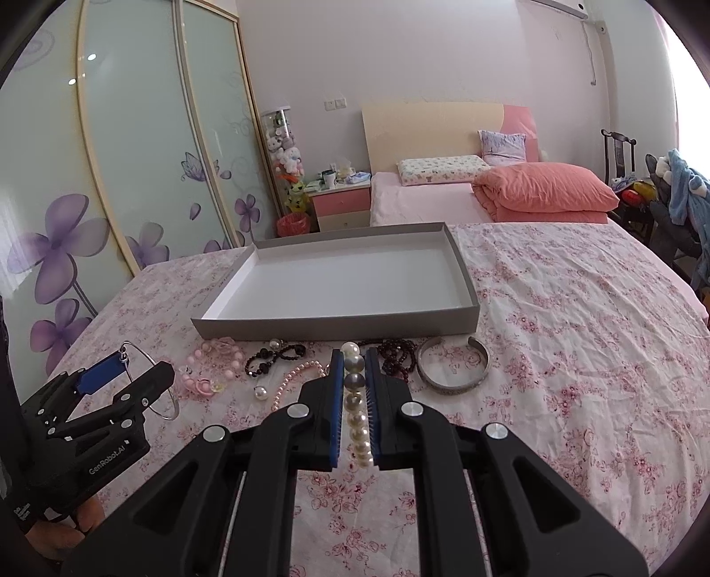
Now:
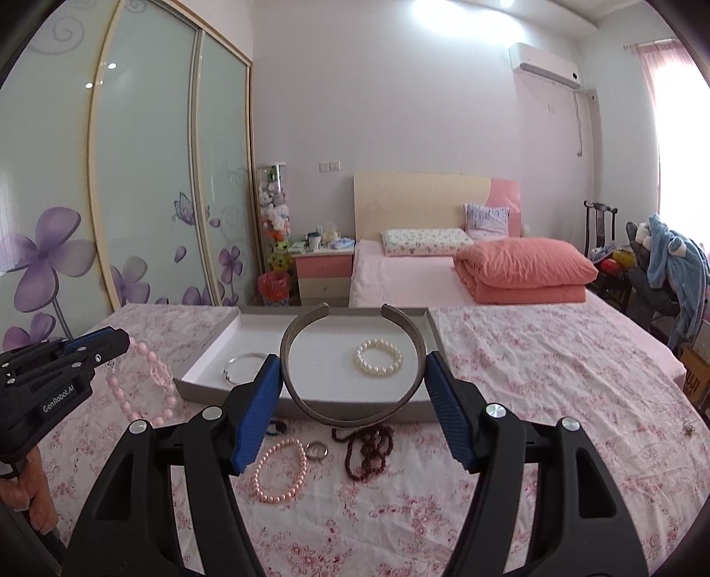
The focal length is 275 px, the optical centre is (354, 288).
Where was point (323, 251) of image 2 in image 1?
[340, 187]
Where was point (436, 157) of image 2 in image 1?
[444, 85]
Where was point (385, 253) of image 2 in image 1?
[402, 182]
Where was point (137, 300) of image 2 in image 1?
[156, 262]
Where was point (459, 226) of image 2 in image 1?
[475, 153]
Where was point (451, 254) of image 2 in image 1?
[469, 180]
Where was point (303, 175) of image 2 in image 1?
[310, 116]
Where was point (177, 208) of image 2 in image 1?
[185, 167]
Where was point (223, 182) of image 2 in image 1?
[228, 135]
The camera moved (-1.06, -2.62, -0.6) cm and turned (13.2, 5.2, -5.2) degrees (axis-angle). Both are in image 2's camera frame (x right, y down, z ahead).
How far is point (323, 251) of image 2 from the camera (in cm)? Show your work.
Match in image 1: (340, 187)
Lens distortion: small
With the camera's turn undone = (340, 187) rotated by (-13.2, -5.2, 5.2) degrees = (322, 252)
Parallax in x = 322 - 323 = -1 px, too small to triangulate
Depth by eye ≈ 202.2 cm
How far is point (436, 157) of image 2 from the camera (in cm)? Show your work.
Match in image 1: (444, 85)
Lens distortion: too large to triangulate
Depth by eye ≈ 202.6 cm
